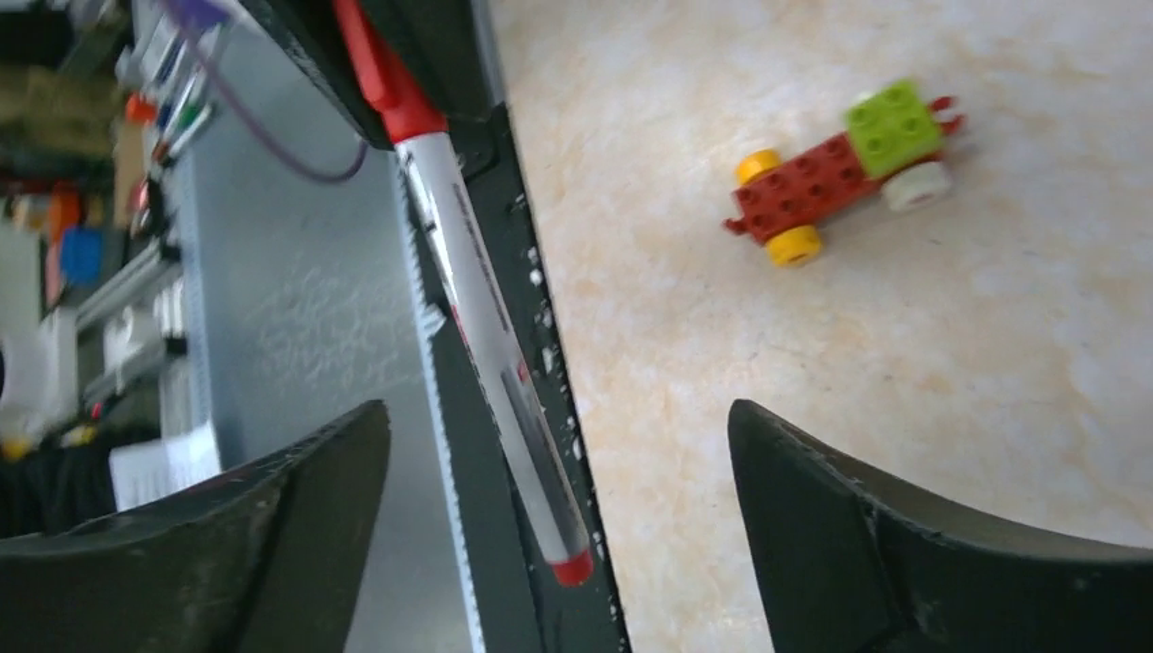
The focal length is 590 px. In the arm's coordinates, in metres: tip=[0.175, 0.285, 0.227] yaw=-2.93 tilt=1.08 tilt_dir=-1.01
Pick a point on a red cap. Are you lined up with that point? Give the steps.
Red cap: pixel (574, 570)
Spot straight below the gripper: (561, 411)
Offset right in the picture ~ 0.011 m
Offset up in the picture ~ -0.034 m
Picture right, in the arm's axes = (cos(yaw), sin(yaw)) = (cos(-2.93), sin(-2.93)) = (-0.978, -0.210)
Picture up, in the arm's axes = (-sin(yaw), cos(yaw)) = (0.210, -0.978)
Move = offset right * picture right + offset up * picture up = 0.011 * (-0.978, -0.210) + (-0.034) * (0.210, -0.978) = (-0.018, 0.031) m
Goal = tip + move = (0.175, 0.285) + (-0.018, 0.031) = (0.157, 0.316) m
Length of the move = sqrt((-0.018)**2 + 0.031**2) = 0.036 m
Lined up (within 0.02 m)? 0.036 >= 0.02, so no
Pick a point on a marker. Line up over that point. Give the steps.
Marker: pixel (414, 121)
Spot straight below the gripper: (561, 411)
Offset right in the picture ~ 0.005 m (measured parallel to the ground, though from here the point appears left of the landing spot)
Offset up in the picture ~ 0.052 m
Picture right, in the arm's axes = (cos(yaw), sin(yaw)) = (cos(-2.93), sin(-2.93)) = (-0.978, -0.210)
Picture up, in the arm's axes = (-sin(yaw), cos(yaw)) = (0.210, -0.978)
Move = offset right * picture right + offset up * picture up = 0.005 * (-0.978, -0.210) + 0.052 * (0.210, -0.978) = (0.006, -0.052) m
Goal = tip + move = (0.175, 0.285) + (0.006, -0.052) = (0.181, 0.233) m
Length of the move = sqrt(0.006**2 + (-0.052)**2) = 0.052 m
Lined up to begin with (within 0.02 m)? 0.052 >= 0.02, so no
